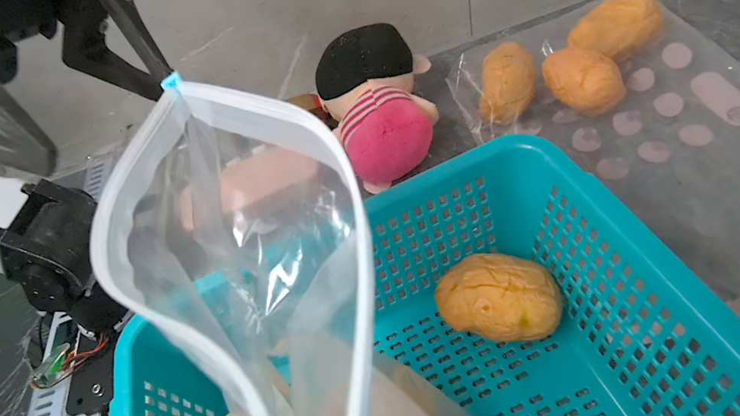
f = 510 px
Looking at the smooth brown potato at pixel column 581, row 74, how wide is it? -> Roughly 7.5 cm
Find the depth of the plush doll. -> Roughly 55.2 cm
